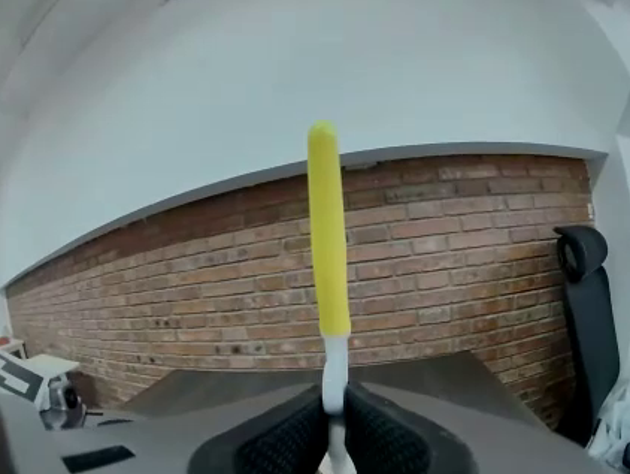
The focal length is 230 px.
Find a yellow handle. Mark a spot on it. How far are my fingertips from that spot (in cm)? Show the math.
Where the fingertips would meet: pixel (328, 377), depth ≈ 10.7 cm
Yellow handle: pixel (324, 186), depth ≈ 8.4 cm
Forward = object depth − fingertip depth = 8.4 − 10.7 = -2.3 cm
Right of the fingertips ≈ 0.0 cm
Down from the fingertips ≈ -8.6 cm
Straight-line distance = √(forward² + right² + down²) = √((-2.3)² + 0.0² + (-8.6)²) = 8.9 cm
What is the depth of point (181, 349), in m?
0.82
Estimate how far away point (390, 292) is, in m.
0.73
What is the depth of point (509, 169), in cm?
66.9
